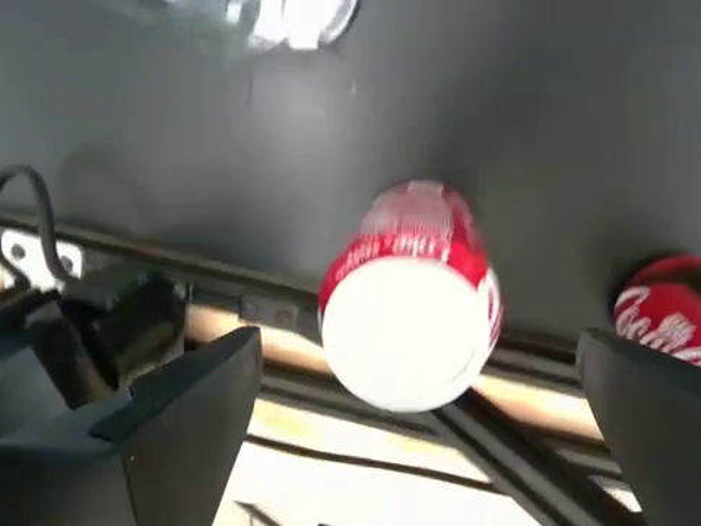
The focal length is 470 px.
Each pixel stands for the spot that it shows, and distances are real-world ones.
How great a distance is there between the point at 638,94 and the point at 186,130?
0.800ft

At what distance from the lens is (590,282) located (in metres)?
0.268

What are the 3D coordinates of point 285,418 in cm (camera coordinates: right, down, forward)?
(-4.2, 10.2, 31.0)

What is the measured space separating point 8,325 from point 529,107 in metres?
0.260

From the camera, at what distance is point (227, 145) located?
273 millimetres

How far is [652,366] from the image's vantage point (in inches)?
3.13

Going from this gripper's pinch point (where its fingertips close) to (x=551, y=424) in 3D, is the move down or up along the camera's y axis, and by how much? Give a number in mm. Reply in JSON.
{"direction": "down", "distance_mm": 82}

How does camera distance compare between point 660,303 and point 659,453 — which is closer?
point 659,453

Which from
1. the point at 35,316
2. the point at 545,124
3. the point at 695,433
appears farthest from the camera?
the point at 545,124

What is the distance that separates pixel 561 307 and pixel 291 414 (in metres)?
0.182

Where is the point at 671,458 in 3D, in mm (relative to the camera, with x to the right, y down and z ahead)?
(52, 31, 72)

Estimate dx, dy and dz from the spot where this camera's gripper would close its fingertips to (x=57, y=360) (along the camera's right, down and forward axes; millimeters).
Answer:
(-130, 18, 80)

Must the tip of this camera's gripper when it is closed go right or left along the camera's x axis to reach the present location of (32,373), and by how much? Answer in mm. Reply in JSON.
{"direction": "left", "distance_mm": 131}

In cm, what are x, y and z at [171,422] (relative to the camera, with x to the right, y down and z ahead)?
(-2.6, 2.3, 7.0)

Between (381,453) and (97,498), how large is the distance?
0.282 meters

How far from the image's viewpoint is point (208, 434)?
0.266 ft

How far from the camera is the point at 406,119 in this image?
0.254m

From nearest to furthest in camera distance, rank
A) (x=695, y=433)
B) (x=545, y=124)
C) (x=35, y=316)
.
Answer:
(x=695, y=433)
(x=35, y=316)
(x=545, y=124)

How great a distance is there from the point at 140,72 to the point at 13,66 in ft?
0.249

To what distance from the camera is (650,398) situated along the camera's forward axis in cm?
7.7

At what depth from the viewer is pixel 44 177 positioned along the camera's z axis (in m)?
0.294

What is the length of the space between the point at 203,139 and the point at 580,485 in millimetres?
254

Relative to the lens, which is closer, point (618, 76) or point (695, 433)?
point (695, 433)

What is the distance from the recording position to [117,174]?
0.288 meters

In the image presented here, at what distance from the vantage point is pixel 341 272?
15.7 centimetres

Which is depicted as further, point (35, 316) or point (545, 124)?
point (545, 124)

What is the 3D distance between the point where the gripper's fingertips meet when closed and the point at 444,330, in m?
0.046
